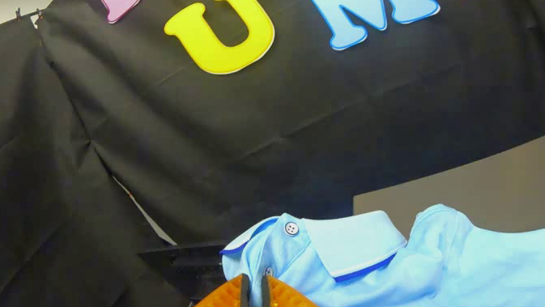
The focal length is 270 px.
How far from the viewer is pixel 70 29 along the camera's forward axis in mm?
705

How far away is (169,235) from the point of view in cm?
90.4

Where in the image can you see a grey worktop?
(513, 177)

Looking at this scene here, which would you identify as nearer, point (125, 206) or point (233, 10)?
point (233, 10)

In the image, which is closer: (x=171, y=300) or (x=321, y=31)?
(x=321, y=31)

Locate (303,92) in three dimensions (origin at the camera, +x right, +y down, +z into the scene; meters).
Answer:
(0.091, -0.206, 0.761)

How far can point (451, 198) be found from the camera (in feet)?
0.768

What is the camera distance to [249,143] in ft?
2.762

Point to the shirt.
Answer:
(448, 303)

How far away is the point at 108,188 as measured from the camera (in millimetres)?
782

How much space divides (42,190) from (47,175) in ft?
0.206

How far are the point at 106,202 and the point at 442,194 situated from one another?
91.4cm

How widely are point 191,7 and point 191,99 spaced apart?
350 mm

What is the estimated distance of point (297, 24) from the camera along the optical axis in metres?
0.677

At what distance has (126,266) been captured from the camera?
71.5 centimetres

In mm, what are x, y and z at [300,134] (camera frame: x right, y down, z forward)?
(88, -69, 813)

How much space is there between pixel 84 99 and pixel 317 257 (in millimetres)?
989

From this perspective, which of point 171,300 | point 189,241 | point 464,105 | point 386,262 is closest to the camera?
point 386,262

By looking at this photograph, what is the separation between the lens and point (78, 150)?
0.751m
